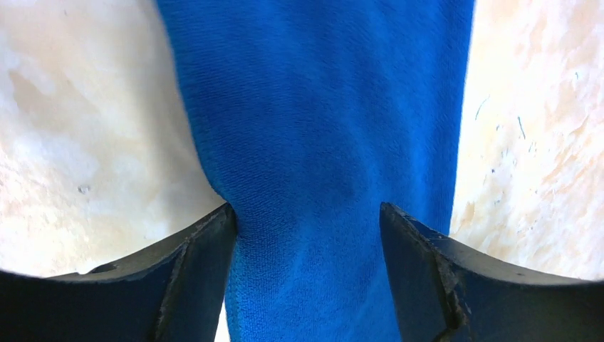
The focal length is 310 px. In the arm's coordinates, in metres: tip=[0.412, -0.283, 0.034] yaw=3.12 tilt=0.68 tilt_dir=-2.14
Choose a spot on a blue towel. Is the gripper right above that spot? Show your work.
Blue towel: at (321, 80)
Spot straight below the gripper: (298, 202)
Gap right in the picture ≈ 0.012 m
Gap up in the picture ≈ 0.060 m
Picture right, in the arm's axes = (cos(yaw), sin(yaw)) = (cos(3.12), sin(3.12)) = (-1.000, 0.022)
Picture up, in the arm's axes = (-sin(yaw), cos(yaw)) = (-0.022, -1.000)
Move = gap right · picture right + gap up · picture up = 0.012 · (-1.000, 0.022) + 0.060 · (-0.022, -1.000) = (-0.013, -0.060) m
Target = tip + move = (0.412, -0.283) + (-0.013, -0.060) = (0.399, -0.343) m
Length of the move = √((-0.013)² + (-0.060)²) = 0.061 m
Lined up (within 0.02 m)? 0.061 ≥ 0.02, so no
